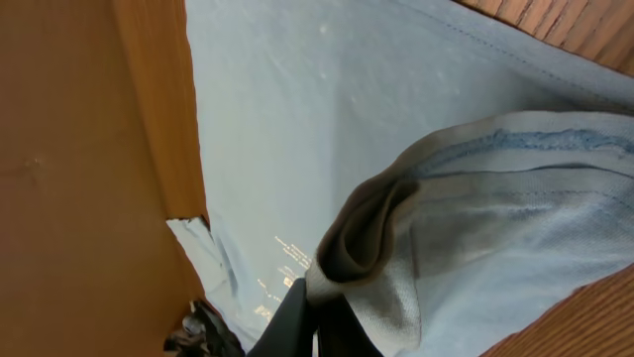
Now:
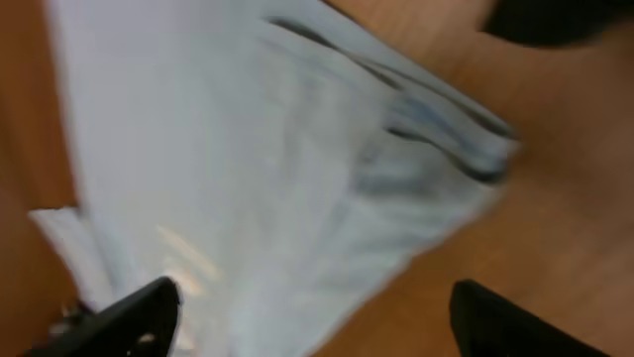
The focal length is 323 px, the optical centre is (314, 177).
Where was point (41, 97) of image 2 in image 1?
[179, 126]
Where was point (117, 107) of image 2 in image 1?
[242, 130]
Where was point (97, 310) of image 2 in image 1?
[218, 310]
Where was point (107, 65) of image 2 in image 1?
[235, 94]
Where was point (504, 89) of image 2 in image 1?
out of view
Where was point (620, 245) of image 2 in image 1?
out of view
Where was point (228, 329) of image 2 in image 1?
hidden
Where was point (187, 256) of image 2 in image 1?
[304, 266]
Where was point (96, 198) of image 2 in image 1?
[221, 211]
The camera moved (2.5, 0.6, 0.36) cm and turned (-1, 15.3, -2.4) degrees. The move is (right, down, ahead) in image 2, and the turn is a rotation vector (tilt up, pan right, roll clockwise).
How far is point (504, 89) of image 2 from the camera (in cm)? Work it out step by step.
Same point in image 1: out of view, so can't triangulate
Estimated depth: about 12.8 cm
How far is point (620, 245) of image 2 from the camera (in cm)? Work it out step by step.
Same point in image 1: out of view, so can't triangulate
Estimated depth: about 13.0 cm
